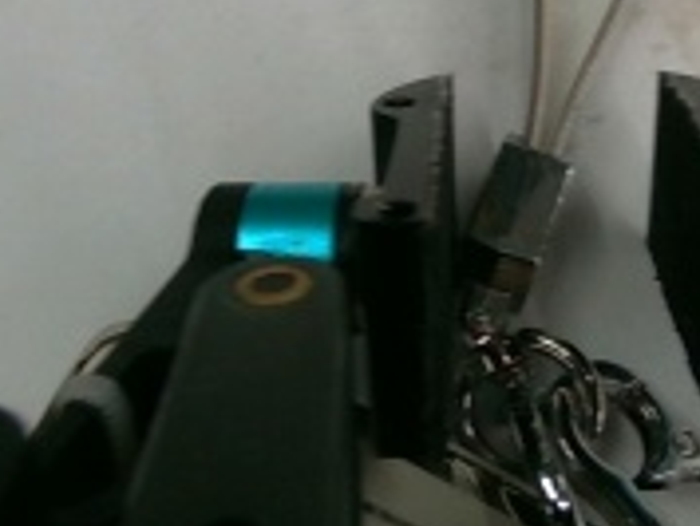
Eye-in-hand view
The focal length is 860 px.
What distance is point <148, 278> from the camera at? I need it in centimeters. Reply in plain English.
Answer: The camera is separated from point <148, 278> by 11.3 cm.
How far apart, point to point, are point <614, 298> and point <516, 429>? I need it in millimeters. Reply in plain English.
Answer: Point <614, 298> and point <516, 429> sit about 23 mm from each other.
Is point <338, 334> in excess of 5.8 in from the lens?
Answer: No
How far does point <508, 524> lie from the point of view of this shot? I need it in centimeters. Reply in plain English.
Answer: From where the picture was taken, point <508, 524> is about 8.0 cm away.
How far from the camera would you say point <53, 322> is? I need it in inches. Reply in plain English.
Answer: The z-distance from the camera to point <53, 322> is 4.4 in.
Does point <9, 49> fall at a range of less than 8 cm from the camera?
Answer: No
